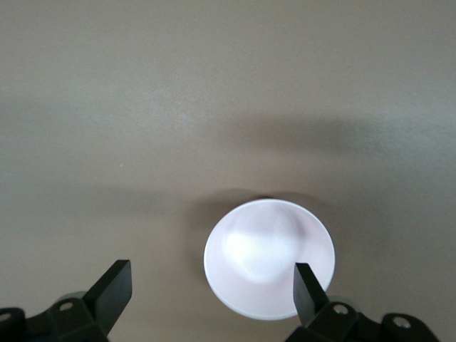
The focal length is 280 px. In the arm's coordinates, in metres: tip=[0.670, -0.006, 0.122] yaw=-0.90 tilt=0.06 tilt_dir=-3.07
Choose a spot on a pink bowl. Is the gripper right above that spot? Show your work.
Pink bowl: pixel (269, 267)
Spot straight below the gripper: (223, 224)
Gap right in the picture ~ 0.047 m
Gap up in the picture ~ -0.058 m
Picture right, in the arm's axes = (cos(yaw), sin(yaw)) = (cos(-0.90), sin(-0.90)) = (0.622, -0.783)
Picture up, in the arm's axes = (-sin(yaw), cos(yaw)) = (0.783, 0.622)
Move = gap right * picture right + gap up * picture up = 0.047 * (0.622, -0.783) + (-0.058) * (0.783, 0.622) = (-0.016, -0.073) m
Target = tip + move = (0.670, -0.006) + (-0.016, -0.073) = (0.654, -0.079) m
Length of the move = sqrt((-0.016)**2 + (-0.073)**2) = 0.075 m
Lined up (within 0.02 m)? 0.075 >= 0.02, so no
